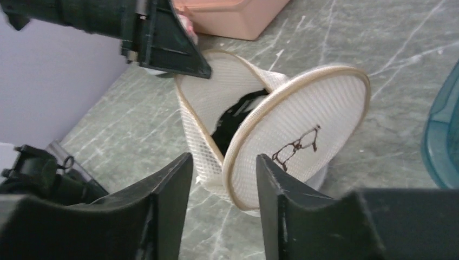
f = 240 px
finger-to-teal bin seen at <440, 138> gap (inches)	8
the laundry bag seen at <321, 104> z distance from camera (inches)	8
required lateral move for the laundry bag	right
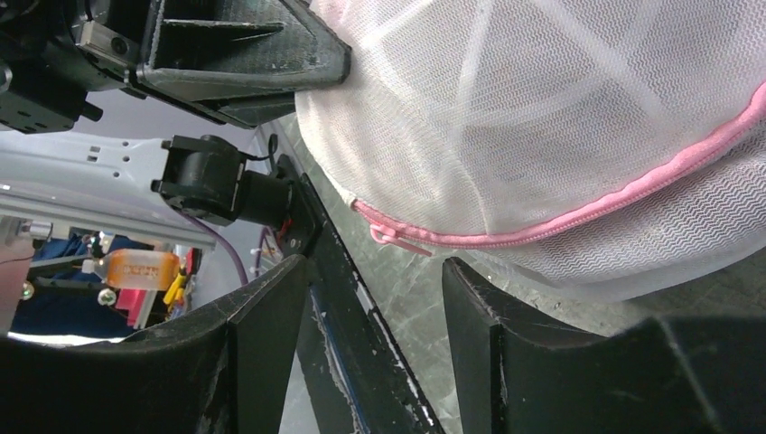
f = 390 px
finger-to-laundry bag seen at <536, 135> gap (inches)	3
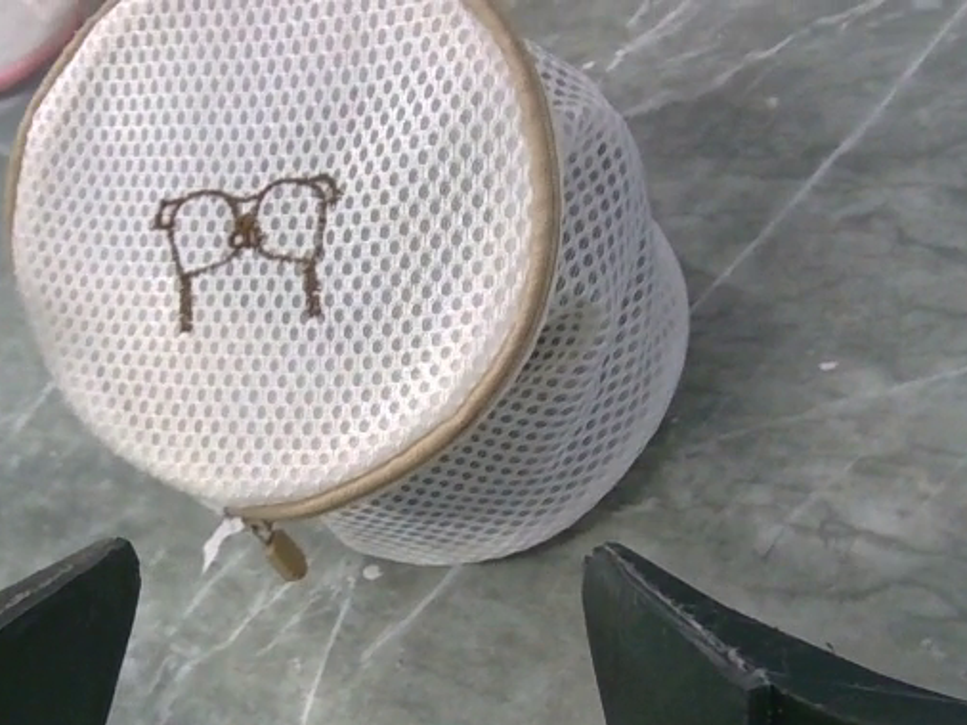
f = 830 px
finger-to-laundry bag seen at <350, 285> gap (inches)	4
